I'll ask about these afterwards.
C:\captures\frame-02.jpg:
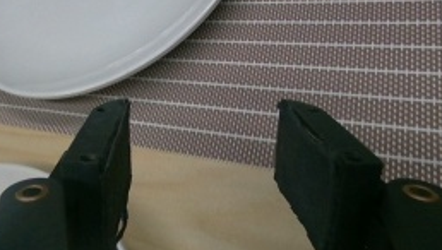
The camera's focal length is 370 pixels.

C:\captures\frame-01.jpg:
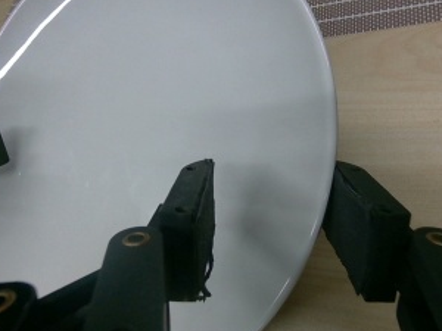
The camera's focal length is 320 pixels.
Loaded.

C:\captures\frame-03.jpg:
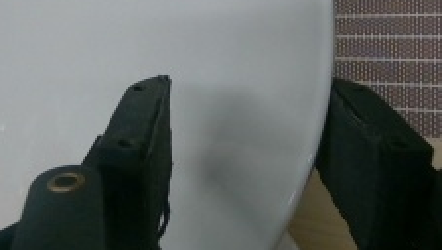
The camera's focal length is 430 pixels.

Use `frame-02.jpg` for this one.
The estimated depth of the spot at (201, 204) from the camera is 164 millimeters.
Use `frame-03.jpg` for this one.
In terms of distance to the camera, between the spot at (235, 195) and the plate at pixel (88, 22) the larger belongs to the plate at pixel (88, 22).
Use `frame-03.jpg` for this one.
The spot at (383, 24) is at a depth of 215 millimeters.
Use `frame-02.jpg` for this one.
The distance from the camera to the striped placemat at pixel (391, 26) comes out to 175 millimeters.
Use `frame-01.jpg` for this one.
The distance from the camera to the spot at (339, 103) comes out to 166 millimeters.
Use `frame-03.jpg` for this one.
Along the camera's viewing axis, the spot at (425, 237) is 72 millimeters out.
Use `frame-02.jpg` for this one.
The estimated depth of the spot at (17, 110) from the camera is 212 millimeters.
